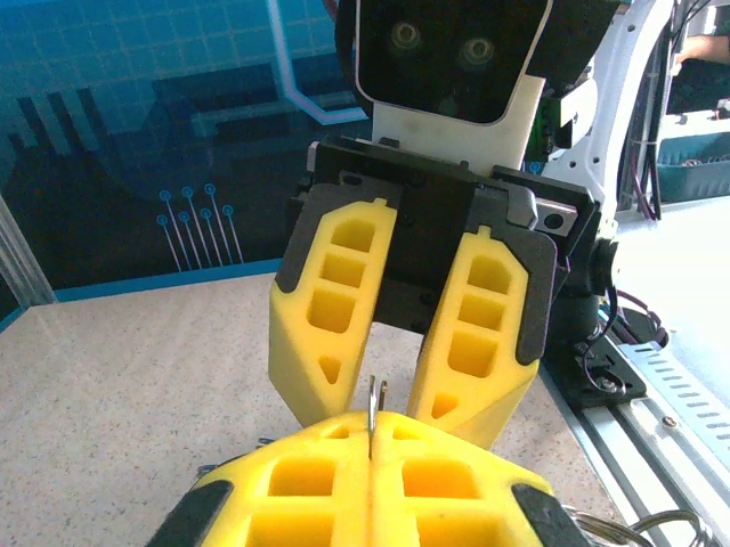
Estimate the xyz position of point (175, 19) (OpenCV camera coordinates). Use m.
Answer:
(-0.255, -0.340, 0.590)

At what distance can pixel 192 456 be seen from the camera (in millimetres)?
397

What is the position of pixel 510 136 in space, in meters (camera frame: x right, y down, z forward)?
(0.047, -0.044, 0.142)

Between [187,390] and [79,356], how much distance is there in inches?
7.78

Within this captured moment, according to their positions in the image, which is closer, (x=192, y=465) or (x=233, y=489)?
(x=233, y=489)

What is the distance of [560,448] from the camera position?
1.159ft

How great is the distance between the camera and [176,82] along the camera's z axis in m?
0.628

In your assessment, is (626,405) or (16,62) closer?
(626,405)

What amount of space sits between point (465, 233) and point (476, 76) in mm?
41

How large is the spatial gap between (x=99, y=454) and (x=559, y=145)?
46.5 cm

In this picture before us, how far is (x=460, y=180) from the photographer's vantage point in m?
0.135

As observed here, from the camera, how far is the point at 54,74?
0.615 meters

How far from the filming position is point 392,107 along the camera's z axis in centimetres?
14.6

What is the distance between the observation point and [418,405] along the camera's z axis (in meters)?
0.100

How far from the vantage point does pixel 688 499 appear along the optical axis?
30.3 centimetres

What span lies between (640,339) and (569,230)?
0.375 metres

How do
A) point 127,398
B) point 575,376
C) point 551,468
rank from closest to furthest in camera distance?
point 551,468
point 575,376
point 127,398

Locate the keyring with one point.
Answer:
(374, 399)
